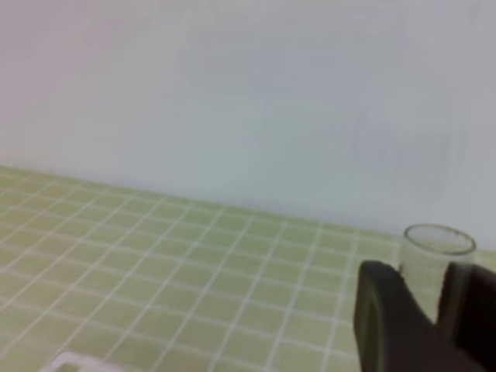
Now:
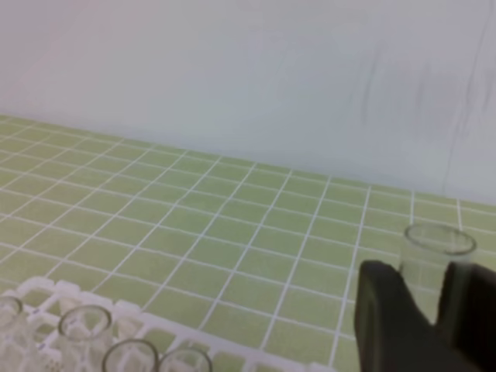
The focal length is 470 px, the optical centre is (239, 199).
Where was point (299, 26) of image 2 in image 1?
[288, 94]
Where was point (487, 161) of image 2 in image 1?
[466, 208]
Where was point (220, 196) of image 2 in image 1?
[223, 248]
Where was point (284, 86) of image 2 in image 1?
[278, 144]
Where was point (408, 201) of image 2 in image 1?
[395, 246]
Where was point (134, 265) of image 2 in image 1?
[146, 324]
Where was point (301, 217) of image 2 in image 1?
[296, 267]
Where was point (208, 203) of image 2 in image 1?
[212, 256]
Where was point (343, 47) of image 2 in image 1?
[328, 111]
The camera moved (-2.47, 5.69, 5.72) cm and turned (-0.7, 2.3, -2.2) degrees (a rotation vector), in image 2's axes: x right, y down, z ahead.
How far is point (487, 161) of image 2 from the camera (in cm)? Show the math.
In image 1: (466, 208)
Lens distortion: small
Without the rotation = (466, 208) rotated by (0.7, -2.3, 2.2) degrees = (443, 210)
Shift in y = 210 - 161 = 49 px
Pixels from centre = 210 - 199 = 11 px
Depth = (focal length · move down - pixels from centre · move ahead) / shift = (470 · 5.69 - 11 · 5.72) / 49 = (2674.3 - 62.92) / 49 = 2611.38 / 49 = 53.3 cm
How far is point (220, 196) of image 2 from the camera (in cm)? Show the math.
In image 1: (223, 248)
Lens distortion: small
Without the rotation = (223, 248) rotated by (0.7, -2.3, 2.2) degrees = (202, 241)
Shift in y = 241 - 196 = 45 px
Pixels from centre = 241 - 199 = 42 px
Depth = (focal length · move down - pixels from centre · move ahead) / shift = (470 · 5.69 - 42 · 5.72) / 45 = (2674.3 - 240.24) / 45 = 2434.06 / 45 = 54.1 cm
